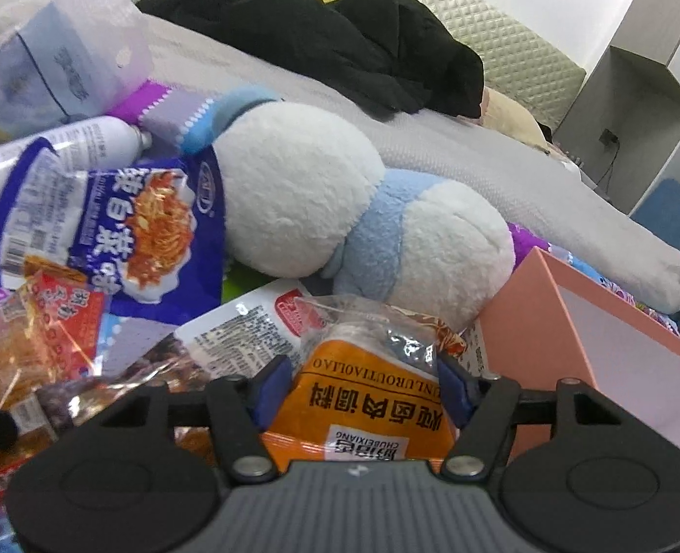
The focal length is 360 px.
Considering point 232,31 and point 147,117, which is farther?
point 232,31

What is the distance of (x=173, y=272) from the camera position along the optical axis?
207mm

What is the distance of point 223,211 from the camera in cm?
21.0

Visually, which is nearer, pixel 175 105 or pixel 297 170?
pixel 297 170

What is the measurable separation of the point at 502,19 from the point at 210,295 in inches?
69.98

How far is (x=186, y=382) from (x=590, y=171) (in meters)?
2.188

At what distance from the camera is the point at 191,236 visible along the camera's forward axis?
214 millimetres

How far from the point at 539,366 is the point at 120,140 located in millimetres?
321

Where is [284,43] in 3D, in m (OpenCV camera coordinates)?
(-0.087, -0.341, 0.451)

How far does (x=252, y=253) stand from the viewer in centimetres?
21.8

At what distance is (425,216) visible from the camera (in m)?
0.209

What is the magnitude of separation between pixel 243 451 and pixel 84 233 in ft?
0.627

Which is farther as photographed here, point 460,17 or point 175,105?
point 460,17

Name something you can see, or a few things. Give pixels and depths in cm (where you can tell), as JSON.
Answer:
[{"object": "pink box", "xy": [524, 323], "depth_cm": 16.3}, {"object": "orange packet", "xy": [368, 392]}, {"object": "white-and-blue plush toy", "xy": [300, 191], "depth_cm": 20.6}, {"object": "clear plastic bag", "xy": [51, 59]}]

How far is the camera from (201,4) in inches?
16.57

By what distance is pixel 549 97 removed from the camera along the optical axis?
1441 millimetres

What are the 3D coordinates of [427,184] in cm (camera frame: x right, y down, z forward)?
(5.6, -6.0, 22.4)

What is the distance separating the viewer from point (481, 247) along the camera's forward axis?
0.663 feet
